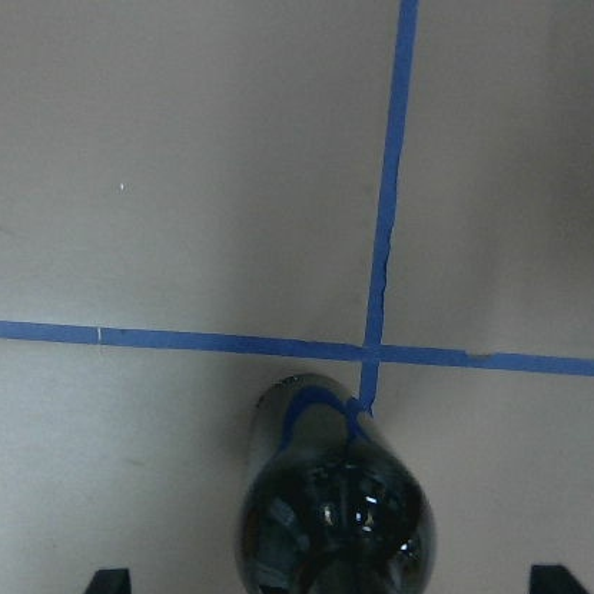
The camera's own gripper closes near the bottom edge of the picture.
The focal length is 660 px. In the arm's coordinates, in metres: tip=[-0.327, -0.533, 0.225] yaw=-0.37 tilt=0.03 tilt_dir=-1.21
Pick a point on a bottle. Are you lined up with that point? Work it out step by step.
Bottle: pixel (335, 543)
Spot straight below the gripper: (309, 500)
Error right in the picture ≈ 0.008 m
Error up in the picture ≈ -0.009 m
Picture right, in the arm's axes = (cos(yaw), sin(yaw)) = (cos(-0.37), sin(-0.37)) = (0.932, -0.362)
Picture up, in the arm's axes = (-sin(yaw), cos(yaw)) = (0.362, 0.932)
Move = error right * picture right + error up * picture up = 0.008 * (0.932, -0.362) + (-0.009) * (0.362, 0.932) = (0.004, -0.011) m
New position = tip + move = (-0.327, -0.533) + (0.004, -0.011) = (-0.323, -0.544) m
Length of the move = sqrt(0.004^2 + (-0.011)^2) = 0.012 m
Lined up (within 0.02 m)? 0.012 < 0.02, so yes
